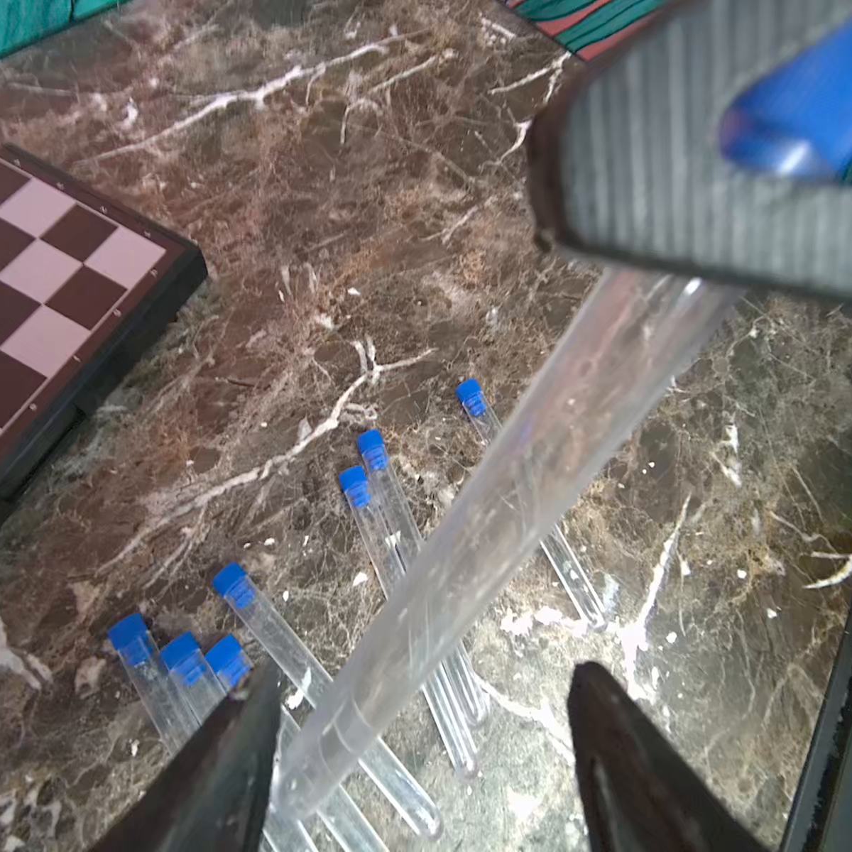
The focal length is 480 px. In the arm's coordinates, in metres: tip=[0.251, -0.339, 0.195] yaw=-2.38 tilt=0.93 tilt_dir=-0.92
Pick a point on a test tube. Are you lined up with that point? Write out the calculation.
Test tube: pixel (295, 658)
Spot straight below the gripper: (367, 667)
Offset right in the picture ≈ -0.038 m
Offset up in the picture ≈ 0.004 m
Picture right, in the arm's axes = (cos(yaw), sin(yaw)) = (cos(-2.38), sin(-2.38)) = (-0.724, -0.690)
Picture up, in the arm's axes = (-sin(yaw), cos(yaw)) = (0.690, -0.724)
Move = offset right × picture right + offset up × picture up = -0.038 × (-0.724, -0.690) + 0.004 × (0.690, -0.724) = (0.030, 0.023) m
Goal = tip + move = (0.251, -0.339) + (0.030, 0.023) = (0.281, -0.316) m
Length of the move = √(0.030² + 0.023²) = 0.038 m
Lined up (within 0.02 m)? 0.038 ≥ 0.02, so no
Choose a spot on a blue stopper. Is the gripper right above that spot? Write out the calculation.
Blue stopper: pixel (228, 661)
Spot straight below the gripper: (367, 667)
Offset right in the picture ≈ -0.069 m
Offset up in the picture ≈ 0.003 m
Picture right, in the arm's axes = (cos(yaw), sin(yaw)) = (cos(-2.38), sin(-2.38)) = (-0.724, -0.690)
Picture up, in the arm's axes = (-sin(yaw), cos(yaw)) = (0.690, -0.724)
Move = offset right × picture right + offset up × picture up = -0.069 × (-0.724, -0.690) + 0.003 × (0.690, -0.724) = (0.052, 0.045) m
Goal = tip + move = (0.251, -0.339) + (0.052, 0.045) = (0.303, -0.294) m
Length of the move = √(0.052² + 0.045²) = 0.069 m
Lined up (within 0.02 m)? 0.069 ≥ 0.02, so no
